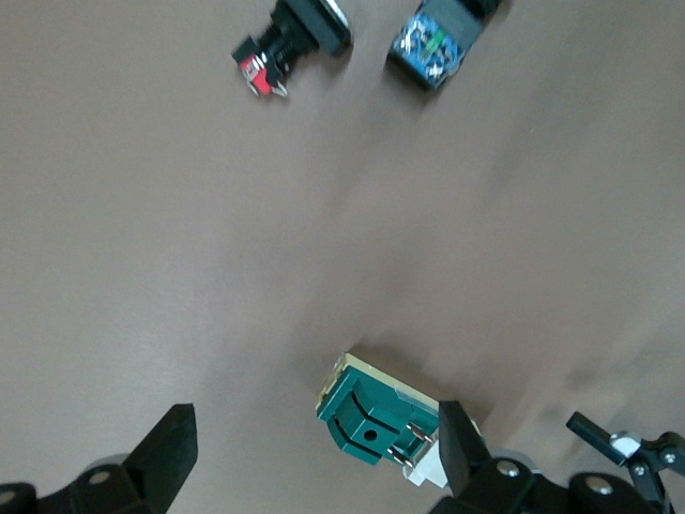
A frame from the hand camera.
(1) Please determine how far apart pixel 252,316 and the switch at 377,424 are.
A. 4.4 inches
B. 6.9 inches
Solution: A.
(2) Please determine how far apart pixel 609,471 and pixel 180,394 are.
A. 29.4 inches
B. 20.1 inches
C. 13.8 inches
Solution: C.
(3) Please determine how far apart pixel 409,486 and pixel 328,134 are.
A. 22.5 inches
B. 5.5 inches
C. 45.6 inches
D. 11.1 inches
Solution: D.
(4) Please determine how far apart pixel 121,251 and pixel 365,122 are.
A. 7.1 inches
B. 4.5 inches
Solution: A.
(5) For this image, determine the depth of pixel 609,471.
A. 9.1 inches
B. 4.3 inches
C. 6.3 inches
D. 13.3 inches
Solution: D.
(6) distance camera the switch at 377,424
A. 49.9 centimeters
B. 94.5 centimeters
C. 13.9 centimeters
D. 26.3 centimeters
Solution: D.
